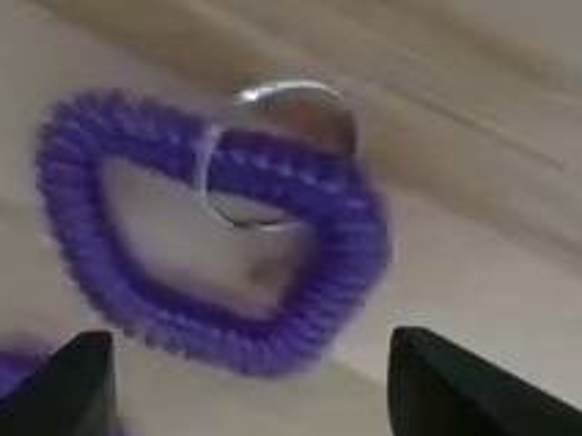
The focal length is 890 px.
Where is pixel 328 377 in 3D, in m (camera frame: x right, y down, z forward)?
(0.006, 0.026, 0.149)

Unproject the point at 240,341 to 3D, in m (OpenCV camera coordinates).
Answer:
(-0.008, 0.020, 0.143)

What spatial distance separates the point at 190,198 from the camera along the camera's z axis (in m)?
0.133

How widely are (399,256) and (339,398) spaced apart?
30 mm

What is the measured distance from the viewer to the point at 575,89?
0.121 meters

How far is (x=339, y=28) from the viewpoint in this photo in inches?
4.68

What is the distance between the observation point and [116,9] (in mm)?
119

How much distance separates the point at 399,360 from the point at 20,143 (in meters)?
0.065

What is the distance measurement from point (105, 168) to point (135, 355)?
36mm

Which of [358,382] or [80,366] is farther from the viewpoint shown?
[358,382]

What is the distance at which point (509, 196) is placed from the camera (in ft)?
0.427

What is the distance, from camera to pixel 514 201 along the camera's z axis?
130mm

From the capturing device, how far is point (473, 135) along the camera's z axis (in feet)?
0.412

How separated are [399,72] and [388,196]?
0.019 m

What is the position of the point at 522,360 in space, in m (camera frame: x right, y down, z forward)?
(0.036, 0.022, 0.145)

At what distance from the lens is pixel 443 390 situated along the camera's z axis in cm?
9.0

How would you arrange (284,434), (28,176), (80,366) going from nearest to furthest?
(80,366), (28,176), (284,434)

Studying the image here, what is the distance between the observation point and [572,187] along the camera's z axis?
0.422 feet

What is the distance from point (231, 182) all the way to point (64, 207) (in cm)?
2.8

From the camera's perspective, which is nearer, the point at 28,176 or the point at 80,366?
the point at 80,366

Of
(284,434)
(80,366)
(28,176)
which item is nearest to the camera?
(80,366)
